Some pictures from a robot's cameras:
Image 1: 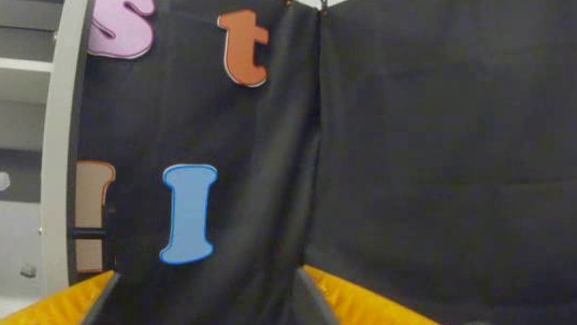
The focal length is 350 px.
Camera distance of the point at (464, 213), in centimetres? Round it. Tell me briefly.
Estimated at 83 cm.
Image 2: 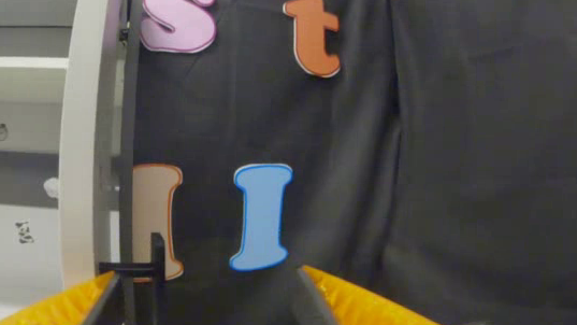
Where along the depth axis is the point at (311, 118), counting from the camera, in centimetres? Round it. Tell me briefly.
It's about 92 cm away.
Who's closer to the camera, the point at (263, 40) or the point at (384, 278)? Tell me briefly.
The point at (263, 40), it seems.
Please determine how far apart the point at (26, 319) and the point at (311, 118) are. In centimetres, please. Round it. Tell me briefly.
About 87 cm.
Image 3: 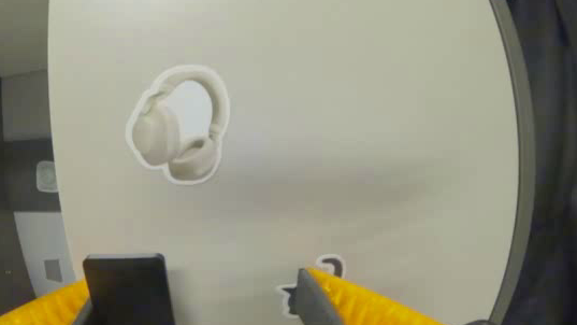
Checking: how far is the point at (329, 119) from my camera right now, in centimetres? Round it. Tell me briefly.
Roughly 15 cm.
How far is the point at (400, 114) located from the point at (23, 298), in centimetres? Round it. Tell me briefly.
Estimated: 56 cm.
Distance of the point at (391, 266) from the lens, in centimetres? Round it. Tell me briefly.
Roughly 17 cm.
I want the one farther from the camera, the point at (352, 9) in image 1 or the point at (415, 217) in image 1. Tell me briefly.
The more distant is the point at (352, 9) in image 1.
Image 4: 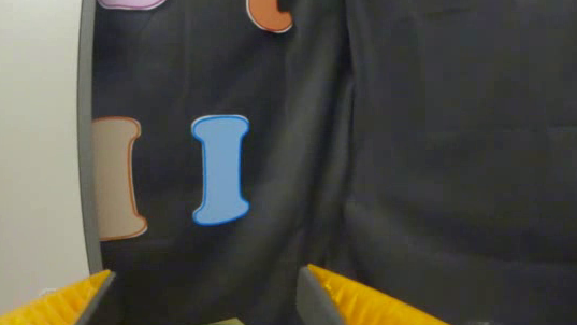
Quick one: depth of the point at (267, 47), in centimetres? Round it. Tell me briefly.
Roughly 93 cm.
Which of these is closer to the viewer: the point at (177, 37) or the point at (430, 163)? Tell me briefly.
Closer: the point at (177, 37)
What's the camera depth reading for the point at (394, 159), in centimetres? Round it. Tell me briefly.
Its depth is about 98 cm.
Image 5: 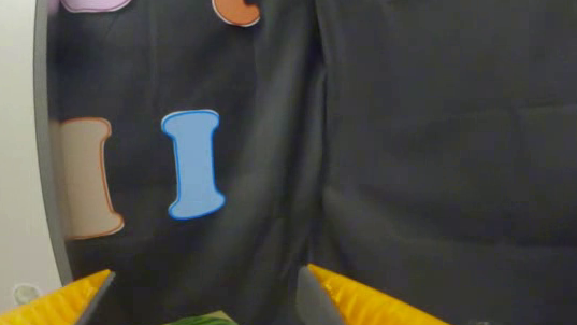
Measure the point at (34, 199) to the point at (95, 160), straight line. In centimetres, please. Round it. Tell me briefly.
Estimated: 39 cm.
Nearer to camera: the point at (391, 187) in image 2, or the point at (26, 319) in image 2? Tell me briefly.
The point at (26, 319) in image 2 is nearer.
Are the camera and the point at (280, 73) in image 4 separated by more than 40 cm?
yes
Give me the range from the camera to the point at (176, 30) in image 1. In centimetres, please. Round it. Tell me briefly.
Around 84 cm.
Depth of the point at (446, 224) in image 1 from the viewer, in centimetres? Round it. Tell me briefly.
Estimated at 86 cm.
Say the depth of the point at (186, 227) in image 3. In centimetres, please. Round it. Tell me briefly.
It's roughly 14 cm from the lens.
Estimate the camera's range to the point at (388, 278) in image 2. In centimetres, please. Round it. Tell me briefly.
It's about 99 cm away.
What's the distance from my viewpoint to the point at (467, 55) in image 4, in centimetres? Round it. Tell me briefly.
Depth: 81 cm.
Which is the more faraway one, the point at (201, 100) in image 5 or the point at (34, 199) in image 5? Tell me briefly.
My answer is the point at (201, 100) in image 5.
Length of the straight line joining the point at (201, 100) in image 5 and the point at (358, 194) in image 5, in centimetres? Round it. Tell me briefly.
55 cm or so.
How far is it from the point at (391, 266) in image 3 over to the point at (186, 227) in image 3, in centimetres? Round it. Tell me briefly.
~10 cm
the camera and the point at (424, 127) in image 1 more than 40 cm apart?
yes
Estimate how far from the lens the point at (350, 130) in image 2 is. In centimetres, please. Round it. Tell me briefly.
Around 97 cm.
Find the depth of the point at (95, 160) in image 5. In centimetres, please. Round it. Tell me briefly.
I'd say 70 cm.
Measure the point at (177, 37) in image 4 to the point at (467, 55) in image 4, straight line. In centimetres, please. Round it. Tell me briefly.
77 cm
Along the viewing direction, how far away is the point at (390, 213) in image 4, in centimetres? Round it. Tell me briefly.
Estimated at 98 cm.
